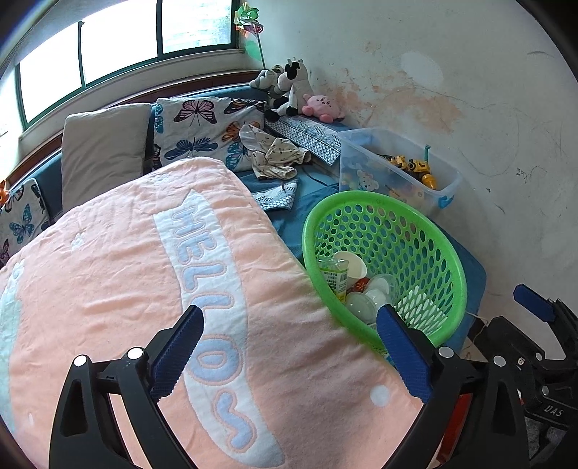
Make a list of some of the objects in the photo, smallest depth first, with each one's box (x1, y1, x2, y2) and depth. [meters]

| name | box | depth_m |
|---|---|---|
| green plastic basket | [302, 191, 467, 354] | 0.390 |
| white plastic cup | [333, 251, 368, 289] | 0.411 |
| clear plastic storage bin | [338, 128, 462, 215] | 0.698 |
| butterfly print pillow | [153, 97, 264, 172] | 0.869 |
| pink plush toy | [302, 94, 345, 124] | 0.922 |
| cow plush toy | [266, 59, 314, 122] | 0.931 |
| beige patterned cloth | [239, 124, 311, 180] | 0.944 |

